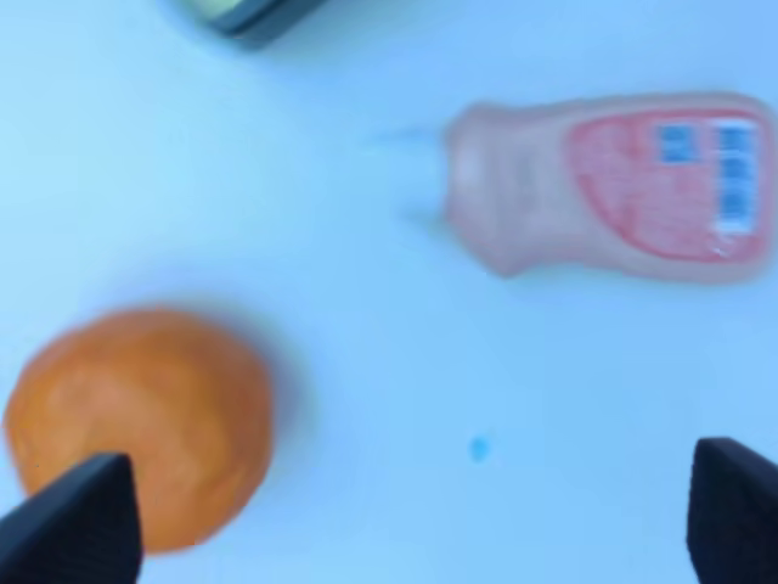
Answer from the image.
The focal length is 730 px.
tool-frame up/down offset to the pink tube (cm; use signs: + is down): -2.3
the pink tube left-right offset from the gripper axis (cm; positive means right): 6.2
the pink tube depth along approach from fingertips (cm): 10.6
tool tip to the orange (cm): 9.6
